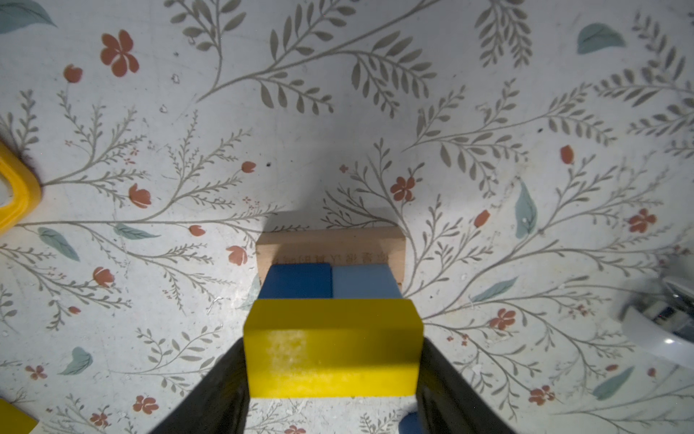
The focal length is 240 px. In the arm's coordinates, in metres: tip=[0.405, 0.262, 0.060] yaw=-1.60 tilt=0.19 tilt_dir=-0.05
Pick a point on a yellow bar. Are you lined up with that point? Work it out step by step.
Yellow bar: pixel (332, 356)
Where the gripper would land: (332, 350)
Error right in the image ≈ 0.000 m
Error up in the image ≈ 0.008 m (as if seen from straight overhead; perspective puts the point's pixel below the landing spot)
Image right, in the arm's axes = (cos(yaw), sin(yaw)) = (cos(-1.60), sin(-1.60)) = (-0.029, -1.000)
Image up, in the arm's axes = (-sin(yaw), cos(yaw)) = (1.000, -0.029)
Move = error right · image right + error up · image up = 0.000 · (-0.029, -1.000) + 0.008 · (1.000, -0.029) = (0.008, 0.000) m
New position = tip + move = (0.405, 0.262) + (0.008, 0.000) = (0.413, 0.262) m
Length of the move = √(0.008² + 0.000²) = 0.008 m
Lined up (within 0.02 m)? 0.008 < 0.02, so yes
